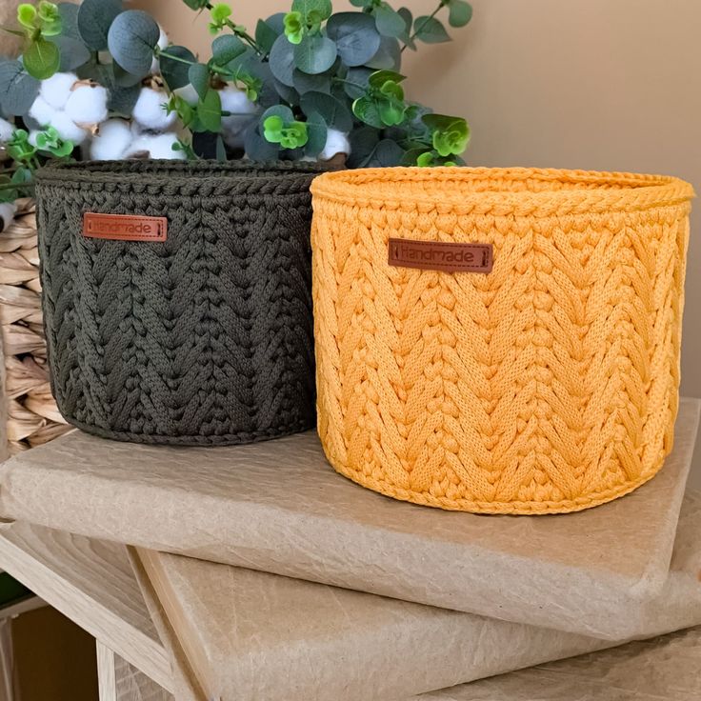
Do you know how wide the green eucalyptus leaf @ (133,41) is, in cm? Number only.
4.0
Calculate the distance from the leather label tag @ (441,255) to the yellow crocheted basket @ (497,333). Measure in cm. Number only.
4.6
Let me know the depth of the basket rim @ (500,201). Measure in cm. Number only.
62.1
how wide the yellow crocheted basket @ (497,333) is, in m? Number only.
0.174
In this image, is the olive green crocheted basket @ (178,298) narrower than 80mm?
No
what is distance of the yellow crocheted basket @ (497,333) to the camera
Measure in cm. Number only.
63.1
